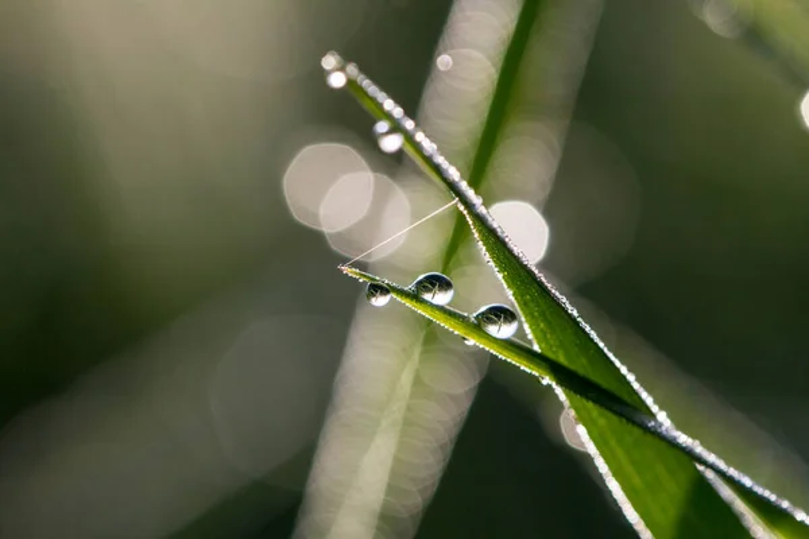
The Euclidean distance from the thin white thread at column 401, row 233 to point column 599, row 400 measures 2.0 inches.
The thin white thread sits 5.4 inches from the camera.
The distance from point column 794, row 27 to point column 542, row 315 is 2.1 inches.
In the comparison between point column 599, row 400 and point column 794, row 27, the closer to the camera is point column 599, row 400.
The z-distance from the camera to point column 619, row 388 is 3.7 inches.
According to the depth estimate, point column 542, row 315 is 3.7 inches from the camera.
